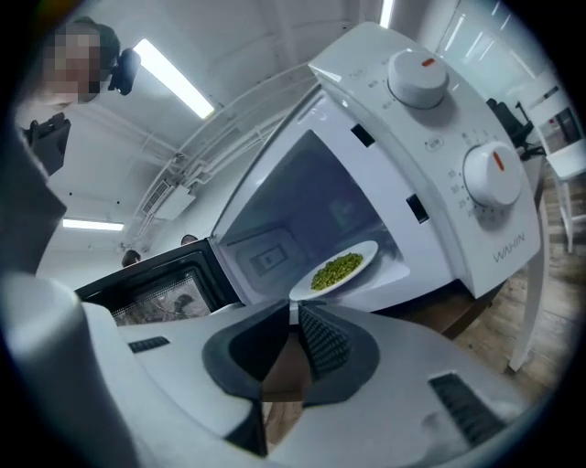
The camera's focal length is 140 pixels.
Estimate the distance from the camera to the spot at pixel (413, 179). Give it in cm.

8.4 cm

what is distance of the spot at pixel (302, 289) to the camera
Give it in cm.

20.5 cm

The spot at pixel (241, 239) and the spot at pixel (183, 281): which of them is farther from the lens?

the spot at pixel (241, 239)

